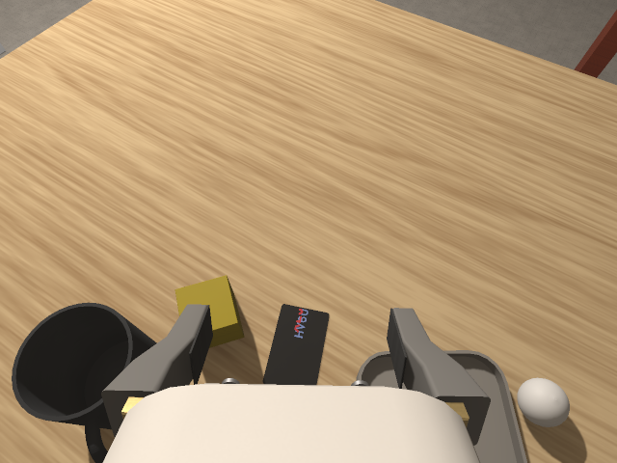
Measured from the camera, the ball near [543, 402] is 35.4 cm away.
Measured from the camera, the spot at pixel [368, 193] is 51.4 cm away.
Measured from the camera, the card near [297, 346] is 41.3 cm away.
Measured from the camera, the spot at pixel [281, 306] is 43.6 cm away.
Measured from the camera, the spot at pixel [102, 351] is 40.1 cm away.
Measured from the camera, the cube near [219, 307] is 38.0 cm away.
